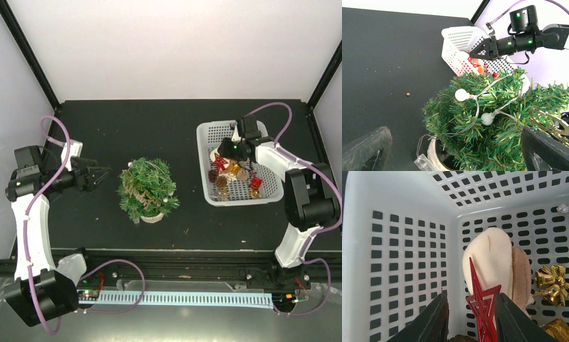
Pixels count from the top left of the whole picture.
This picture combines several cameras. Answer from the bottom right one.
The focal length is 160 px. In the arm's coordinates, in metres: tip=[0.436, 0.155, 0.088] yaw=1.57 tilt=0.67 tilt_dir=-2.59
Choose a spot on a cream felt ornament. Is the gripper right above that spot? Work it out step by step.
Cream felt ornament: at (491, 254)
Spot straight below the gripper: (485, 293)
Error right in the picture ≈ 0.005 m
Error up in the picture ≈ 0.030 m
Picture right, in the arm's axes = (cos(yaw), sin(yaw)) = (cos(1.57), sin(1.57)) = (0.001, 1.000)
Picture up, in the arm's axes = (-sin(yaw), cos(yaw)) = (-1.000, 0.001)
Move = error right · picture right + error up · picture up = 0.005 · (0.001, 1.000) + 0.030 · (-1.000, 0.001) = (-0.030, 0.005) m
Target = tip + move = (0.436, 0.155) + (-0.030, 0.005) = (0.406, 0.160) m
Distance to move = √((-0.030)² + 0.005²) = 0.030 m
Lined up (within 0.02 m)? 0.030 ≥ 0.02, so no
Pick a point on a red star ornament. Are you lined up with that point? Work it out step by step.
Red star ornament: at (484, 314)
Spot straight below the gripper: (485, 293)
Error right in the picture ≈ 0.000 m
Error up in the picture ≈ -0.015 m
Picture right, in the arm's axes = (cos(yaw), sin(yaw)) = (cos(1.57), sin(1.57)) = (0.001, 1.000)
Picture up, in the arm's axes = (-sin(yaw), cos(yaw)) = (-1.000, 0.001)
Move = error right · picture right + error up · picture up = 0.000 · (0.001, 1.000) + (-0.015) · (-1.000, 0.001) = (0.015, 0.000) m
Target = tip + move = (0.436, 0.155) + (0.015, 0.000) = (0.451, 0.155) m
Distance to move = √(0.015² + 0.000²) = 0.015 m
Lined up (within 0.02 m)? 0.015 < 0.02, so yes
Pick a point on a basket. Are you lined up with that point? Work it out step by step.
Basket: at (393, 211)
Spot straight below the gripper: (485, 293)
Error right in the picture ≈ -0.072 m
Error up in the picture ≈ 0.068 m
Picture right, in the arm's axes = (cos(yaw), sin(yaw)) = (cos(1.57), sin(1.57)) = (0.001, 1.000)
Picture up, in the arm's axes = (-sin(yaw), cos(yaw)) = (-1.000, 0.001)
Move = error right · picture right + error up · picture up = -0.072 · (0.001, 1.000) + 0.068 · (-1.000, 0.001) = (-0.068, -0.072) m
Target = tip + move = (0.436, 0.155) + (-0.068, -0.072) = (0.368, 0.083) m
Distance to move = √((-0.068)² + (-0.072)²) = 0.099 m
Lined up (within 0.02 m)? 0.099 ≥ 0.02, so no
